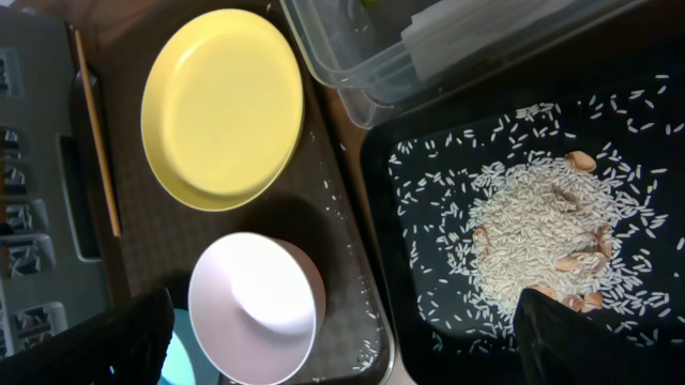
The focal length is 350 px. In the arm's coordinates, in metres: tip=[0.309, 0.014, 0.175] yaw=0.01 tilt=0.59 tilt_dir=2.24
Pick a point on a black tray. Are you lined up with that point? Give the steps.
Black tray: pixel (650, 149)
Spot straight below the gripper: (430, 243)
Error right in the picture ≈ 0.133 m
Error up in the picture ≈ 0.065 m
Picture right, in the arm's axes = (cos(yaw), sin(yaw)) = (cos(0.01), sin(0.01)) = (1.000, 0.010)
Picture up, in the arm's axes = (-sin(yaw), cos(yaw)) = (-0.010, 1.000)
Move = error right × picture right + error up × picture up = 0.133 × (1.000, 0.010) + 0.065 × (-0.010, 1.000) = (0.132, 0.066) m
New position = tip + move = (0.309, 0.014) + (0.132, 0.066) = (0.441, 0.080) m
Length of the move = √(0.132² + 0.066²) = 0.148 m
Lined up (within 0.02 m)? 0.148 ≥ 0.02, so no
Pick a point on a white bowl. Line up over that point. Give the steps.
White bowl: pixel (255, 294)
Spot straight below the gripper: (430, 243)
Error right in the picture ≈ -0.154 m
Error up in the picture ≈ -0.055 m
Picture right, in the arm's axes = (cos(yaw), sin(yaw)) = (cos(0.01), sin(0.01)) = (1.000, 0.010)
Picture up, in the arm's axes = (-sin(yaw), cos(yaw)) = (-0.010, 1.000)
Move = error right × picture right + error up × picture up = -0.154 × (1.000, 0.010) + (-0.055) × (-0.010, 1.000) = (-0.153, -0.057) m
New position = tip + move = (0.309, 0.014) + (-0.153, -0.057) = (0.156, -0.043) m
Length of the move = √((-0.153)² + (-0.057)²) = 0.163 m
Lined up before the move (within 0.02 m)? 0.163 ≥ 0.02, so no
